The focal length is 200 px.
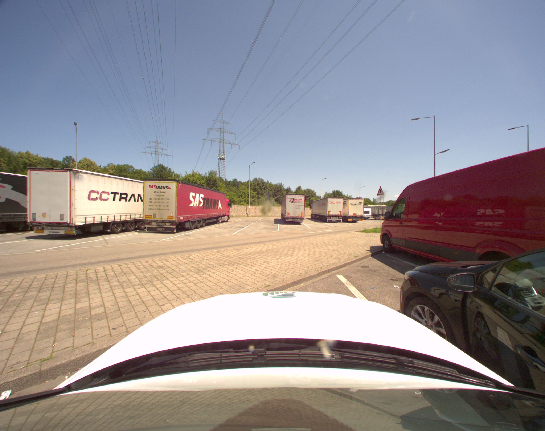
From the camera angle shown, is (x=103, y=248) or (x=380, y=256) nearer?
(x=380, y=256)

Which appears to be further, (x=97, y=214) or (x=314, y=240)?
(x=97, y=214)

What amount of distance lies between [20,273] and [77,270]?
5.76ft

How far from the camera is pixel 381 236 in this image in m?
8.61

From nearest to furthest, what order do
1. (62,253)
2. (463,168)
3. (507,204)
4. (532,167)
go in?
(532,167) < (507,204) < (463,168) < (62,253)

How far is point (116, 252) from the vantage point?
8168 millimetres

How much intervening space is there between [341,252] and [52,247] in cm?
1322

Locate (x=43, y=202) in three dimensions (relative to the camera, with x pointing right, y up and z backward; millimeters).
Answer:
(-13074, 678, -11447)

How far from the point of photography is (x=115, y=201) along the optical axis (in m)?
14.4

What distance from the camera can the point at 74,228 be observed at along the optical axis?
38.4ft

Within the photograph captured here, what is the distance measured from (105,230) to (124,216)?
5.26 feet

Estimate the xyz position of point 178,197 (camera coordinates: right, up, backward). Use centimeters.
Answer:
(-734, 125, -1528)

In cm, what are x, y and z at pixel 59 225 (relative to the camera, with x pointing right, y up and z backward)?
(-1234, -60, -1161)

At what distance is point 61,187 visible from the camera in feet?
37.3

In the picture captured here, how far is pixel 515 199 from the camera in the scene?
135 inches

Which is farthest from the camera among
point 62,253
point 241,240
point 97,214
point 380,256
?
point 97,214

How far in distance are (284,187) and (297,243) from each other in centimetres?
5545

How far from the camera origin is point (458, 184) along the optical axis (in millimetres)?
4634

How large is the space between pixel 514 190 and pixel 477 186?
0.70 m

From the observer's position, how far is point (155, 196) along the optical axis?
49.5 feet

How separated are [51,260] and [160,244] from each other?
4.08 metres

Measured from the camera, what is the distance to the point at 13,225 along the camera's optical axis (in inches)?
590

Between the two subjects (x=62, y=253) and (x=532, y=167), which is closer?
(x=532, y=167)
